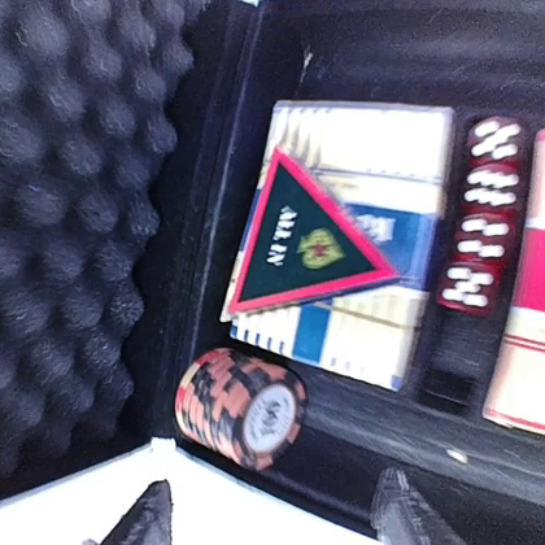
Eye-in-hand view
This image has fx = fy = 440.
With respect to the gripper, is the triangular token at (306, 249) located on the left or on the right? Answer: right
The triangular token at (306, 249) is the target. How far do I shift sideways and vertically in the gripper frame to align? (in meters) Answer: 0.011 right, 0.034 up
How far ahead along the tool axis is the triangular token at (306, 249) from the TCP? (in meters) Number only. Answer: 0.070
